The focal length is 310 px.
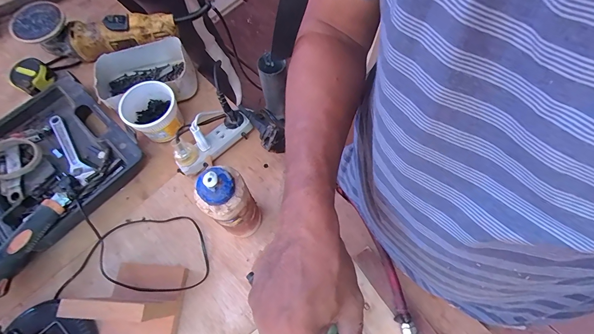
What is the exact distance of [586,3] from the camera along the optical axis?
13.5cm

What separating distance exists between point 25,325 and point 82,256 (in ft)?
0.373

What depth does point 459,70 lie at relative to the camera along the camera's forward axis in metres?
0.184

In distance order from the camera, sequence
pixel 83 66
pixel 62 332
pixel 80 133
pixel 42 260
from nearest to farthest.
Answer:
pixel 62 332
pixel 42 260
pixel 80 133
pixel 83 66

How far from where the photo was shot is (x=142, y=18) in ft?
2.131

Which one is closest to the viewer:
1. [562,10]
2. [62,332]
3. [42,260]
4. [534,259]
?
[562,10]

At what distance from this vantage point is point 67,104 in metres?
0.644

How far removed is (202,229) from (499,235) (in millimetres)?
438

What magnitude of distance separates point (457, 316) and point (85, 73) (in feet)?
2.936

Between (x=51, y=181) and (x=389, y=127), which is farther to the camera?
(x=51, y=181)

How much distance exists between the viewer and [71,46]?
667mm

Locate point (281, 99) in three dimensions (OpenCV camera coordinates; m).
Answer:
(-0.028, -0.122, 0.576)

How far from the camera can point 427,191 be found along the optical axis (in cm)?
24.3

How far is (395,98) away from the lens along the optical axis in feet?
0.740

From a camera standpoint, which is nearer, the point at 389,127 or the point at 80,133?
the point at 389,127

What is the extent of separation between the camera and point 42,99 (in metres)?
0.621

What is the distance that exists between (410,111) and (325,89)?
10.7 cm

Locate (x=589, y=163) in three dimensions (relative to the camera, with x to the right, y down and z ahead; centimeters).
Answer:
(14.5, -0.2, 15.6)

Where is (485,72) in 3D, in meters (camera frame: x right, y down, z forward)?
(0.107, -0.054, 0.180)

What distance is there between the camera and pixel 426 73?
19.9cm

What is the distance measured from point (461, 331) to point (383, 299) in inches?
4.97

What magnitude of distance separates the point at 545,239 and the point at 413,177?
0.292ft
